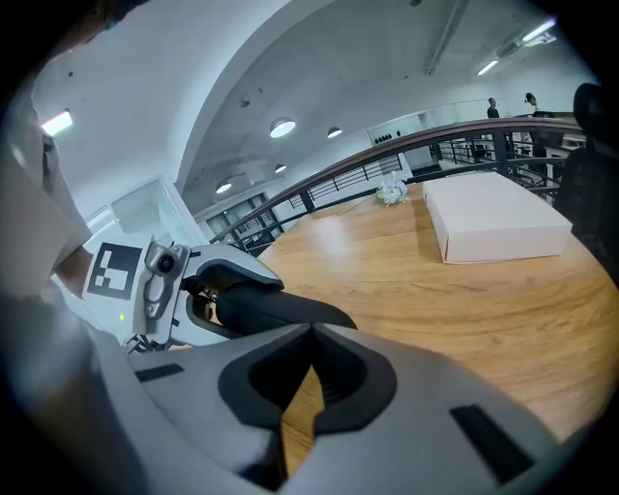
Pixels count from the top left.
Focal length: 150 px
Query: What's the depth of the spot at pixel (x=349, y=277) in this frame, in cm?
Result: approx. 27.5 cm
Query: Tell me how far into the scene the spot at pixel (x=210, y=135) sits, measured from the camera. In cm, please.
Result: approx. 228.5 cm
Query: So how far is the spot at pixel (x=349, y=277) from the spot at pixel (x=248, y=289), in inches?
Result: approx. 7.6 in
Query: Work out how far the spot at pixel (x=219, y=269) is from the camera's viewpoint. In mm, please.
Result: approx. 145 mm
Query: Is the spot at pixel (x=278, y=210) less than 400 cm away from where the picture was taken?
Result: nope
